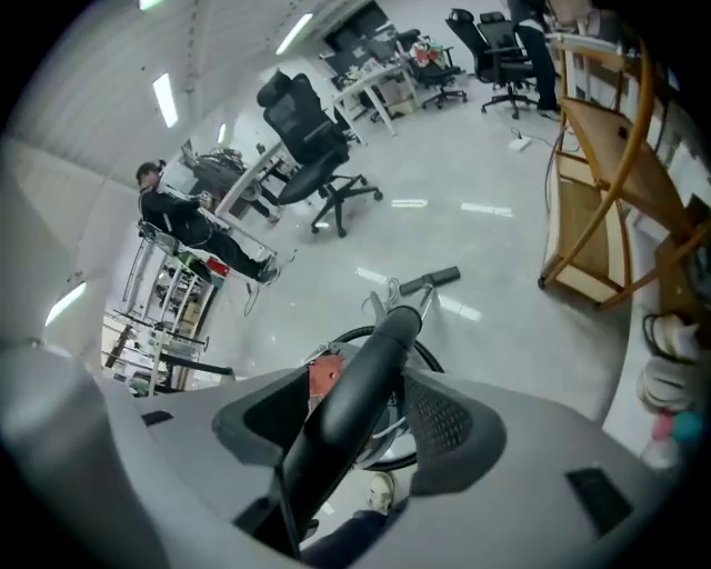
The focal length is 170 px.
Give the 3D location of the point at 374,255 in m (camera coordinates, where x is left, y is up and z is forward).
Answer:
(-0.120, 0.198, 0.946)

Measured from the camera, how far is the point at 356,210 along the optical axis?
1250 millimetres

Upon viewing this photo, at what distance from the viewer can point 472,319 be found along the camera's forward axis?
54.2 cm

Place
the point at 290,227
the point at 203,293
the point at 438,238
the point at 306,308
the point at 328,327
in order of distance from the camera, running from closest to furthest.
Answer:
the point at 438,238, the point at 328,327, the point at 306,308, the point at 290,227, the point at 203,293

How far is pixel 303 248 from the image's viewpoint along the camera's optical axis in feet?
4.805

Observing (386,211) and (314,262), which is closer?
(386,211)

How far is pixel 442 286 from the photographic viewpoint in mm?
659

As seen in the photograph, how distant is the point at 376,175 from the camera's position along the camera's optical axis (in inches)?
52.87

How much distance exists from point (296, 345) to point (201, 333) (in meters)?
3.491

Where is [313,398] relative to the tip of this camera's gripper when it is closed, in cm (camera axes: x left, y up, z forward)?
(6.7, -14.8, 17.0)

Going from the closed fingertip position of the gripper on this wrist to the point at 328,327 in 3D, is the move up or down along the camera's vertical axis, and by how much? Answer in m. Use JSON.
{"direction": "down", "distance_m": 0.157}

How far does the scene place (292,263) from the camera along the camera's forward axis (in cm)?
146.4

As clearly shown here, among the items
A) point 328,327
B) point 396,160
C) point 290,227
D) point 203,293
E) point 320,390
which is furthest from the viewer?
point 203,293

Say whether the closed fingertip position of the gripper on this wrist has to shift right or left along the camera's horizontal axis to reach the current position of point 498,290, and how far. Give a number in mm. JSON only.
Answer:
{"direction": "right", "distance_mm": 549}

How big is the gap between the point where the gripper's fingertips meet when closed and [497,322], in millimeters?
641

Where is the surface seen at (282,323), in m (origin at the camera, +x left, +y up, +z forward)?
(0.527, -0.254, 1.185)

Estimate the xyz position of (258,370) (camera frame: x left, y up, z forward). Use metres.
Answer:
(0.749, -0.634, 1.148)

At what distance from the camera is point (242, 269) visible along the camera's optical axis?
1.436 metres

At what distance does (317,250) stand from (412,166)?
40.21 inches

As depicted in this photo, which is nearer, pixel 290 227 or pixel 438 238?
pixel 438 238

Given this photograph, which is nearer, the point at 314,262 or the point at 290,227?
the point at 314,262

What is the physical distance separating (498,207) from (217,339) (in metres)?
3.257

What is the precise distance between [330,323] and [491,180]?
122.4 cm

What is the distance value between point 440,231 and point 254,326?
164.5 cm

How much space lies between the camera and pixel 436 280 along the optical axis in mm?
658

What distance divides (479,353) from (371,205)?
3.723ft

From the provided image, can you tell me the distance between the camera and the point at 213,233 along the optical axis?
3.764 ft
